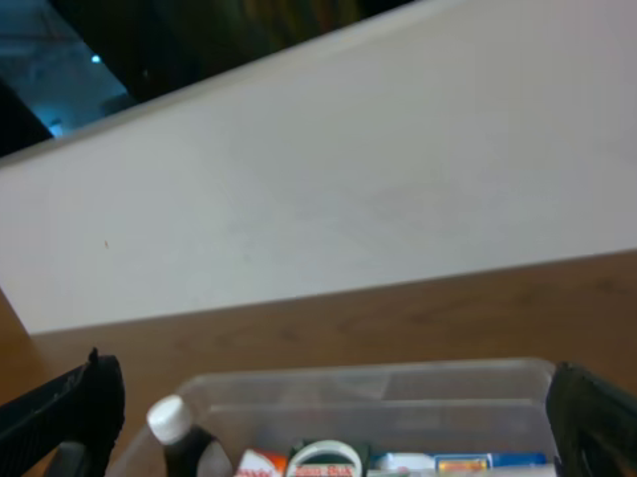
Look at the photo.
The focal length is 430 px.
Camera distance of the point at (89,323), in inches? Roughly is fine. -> The camera is 36 inches from the point at (89,323).
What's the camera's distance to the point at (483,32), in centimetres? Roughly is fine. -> Roughly 50 centimetres from the viewpoint.
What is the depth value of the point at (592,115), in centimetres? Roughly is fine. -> Maybe 50 centimetres.
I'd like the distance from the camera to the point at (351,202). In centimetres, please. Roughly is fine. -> Its depth is about 64 centimetres.
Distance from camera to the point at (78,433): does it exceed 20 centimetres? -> No
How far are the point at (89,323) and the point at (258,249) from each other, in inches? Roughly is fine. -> roughly 18 inches
